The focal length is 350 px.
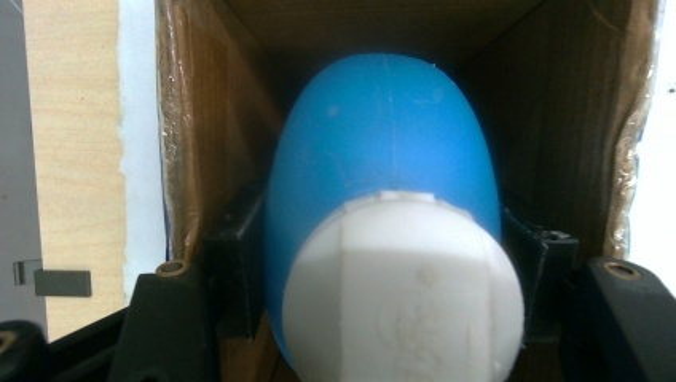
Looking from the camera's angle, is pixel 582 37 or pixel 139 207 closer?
pixel 582 37

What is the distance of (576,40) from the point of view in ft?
0.277

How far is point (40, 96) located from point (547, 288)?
1.132 ft

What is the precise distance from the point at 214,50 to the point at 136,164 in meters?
0.202

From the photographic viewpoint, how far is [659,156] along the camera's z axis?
0.229m

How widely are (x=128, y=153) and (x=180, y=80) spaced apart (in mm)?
216

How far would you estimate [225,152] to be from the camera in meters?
0.086

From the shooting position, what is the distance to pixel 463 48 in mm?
122

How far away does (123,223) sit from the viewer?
266mm

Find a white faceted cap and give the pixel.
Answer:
[383,215]

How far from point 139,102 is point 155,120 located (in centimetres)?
1.7

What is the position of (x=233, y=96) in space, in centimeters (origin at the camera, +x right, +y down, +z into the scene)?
(-2.9, -2.7, 9.6)

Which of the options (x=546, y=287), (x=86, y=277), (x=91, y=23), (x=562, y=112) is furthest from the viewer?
(x=86, y=277)

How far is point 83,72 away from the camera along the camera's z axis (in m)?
0.257

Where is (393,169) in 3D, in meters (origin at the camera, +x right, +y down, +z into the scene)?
(0.011, -0.004, 0.067)

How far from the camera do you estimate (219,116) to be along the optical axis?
0.092 m

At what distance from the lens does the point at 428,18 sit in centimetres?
9.3

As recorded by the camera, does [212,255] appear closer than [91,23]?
Yes
